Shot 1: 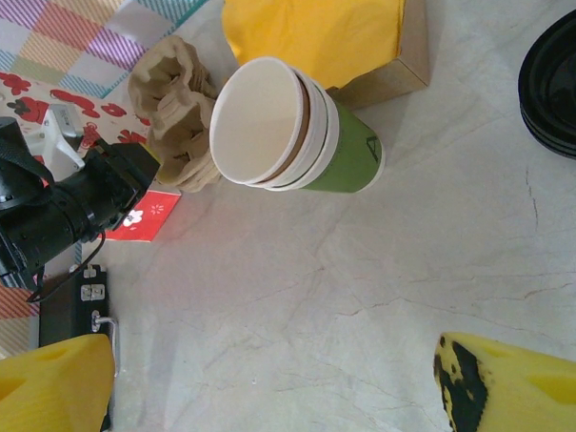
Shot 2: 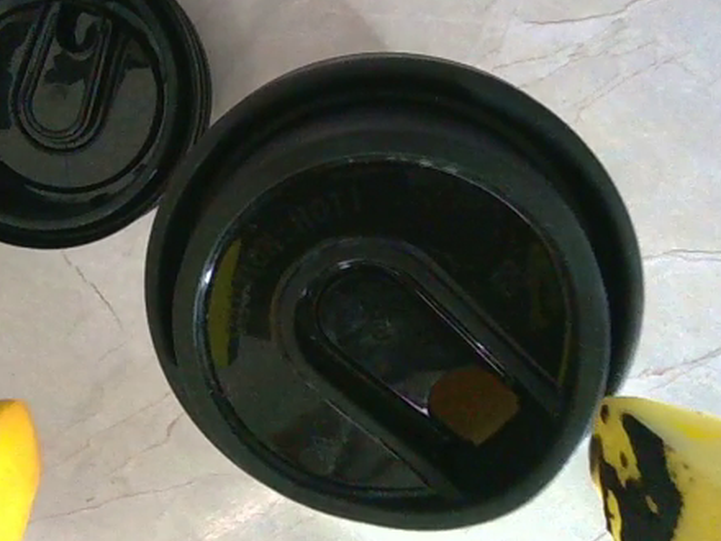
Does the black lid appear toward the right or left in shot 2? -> left
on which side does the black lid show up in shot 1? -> right
